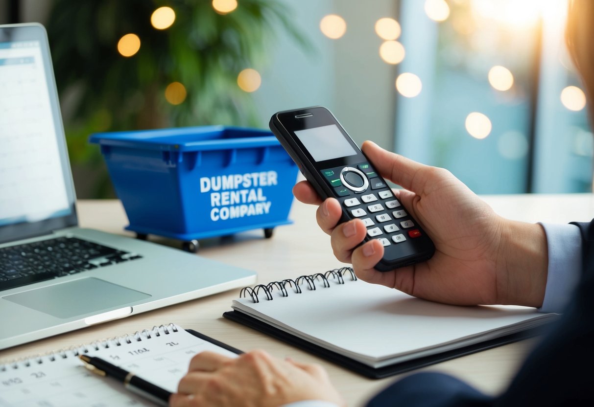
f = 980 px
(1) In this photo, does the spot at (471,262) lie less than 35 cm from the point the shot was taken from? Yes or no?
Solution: no
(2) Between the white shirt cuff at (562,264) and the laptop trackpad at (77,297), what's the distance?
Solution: 33.8 cm or so.
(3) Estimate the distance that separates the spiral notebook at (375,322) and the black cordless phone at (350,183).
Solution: Looks like 11.6 cm.
